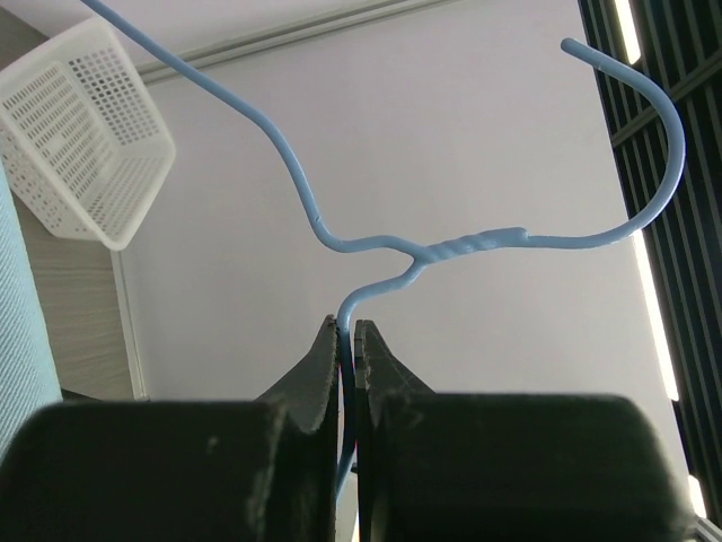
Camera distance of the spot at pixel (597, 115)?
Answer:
Roughly 0.799 m from the viewpoint.
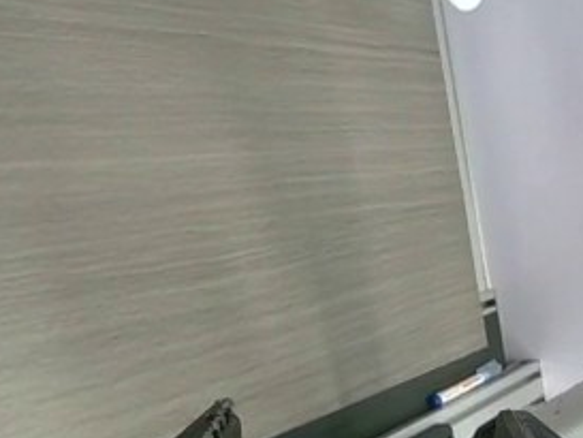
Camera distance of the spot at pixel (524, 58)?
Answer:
Roughly 0.902 m from the viewpoint.
